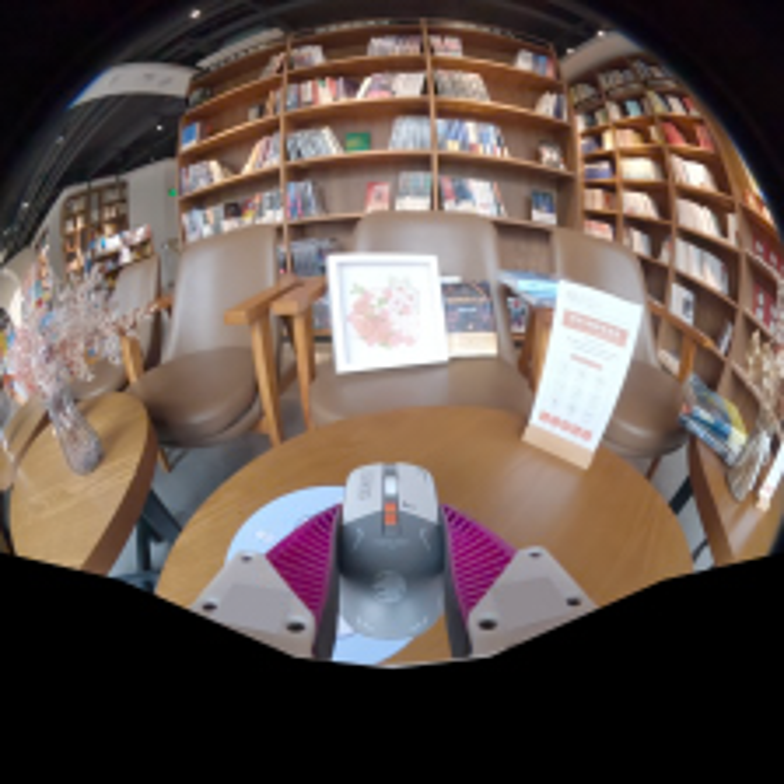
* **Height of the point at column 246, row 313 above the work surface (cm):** 9.9
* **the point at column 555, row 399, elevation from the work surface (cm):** 7.1
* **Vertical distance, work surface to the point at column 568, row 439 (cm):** 2.3
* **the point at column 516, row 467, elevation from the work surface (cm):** 0.0
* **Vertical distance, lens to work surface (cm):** 26.7
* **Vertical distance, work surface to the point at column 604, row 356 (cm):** 14.7
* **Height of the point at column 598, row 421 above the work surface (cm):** 6.7
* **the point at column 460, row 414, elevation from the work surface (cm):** 0.0
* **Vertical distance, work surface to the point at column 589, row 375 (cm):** 11.9
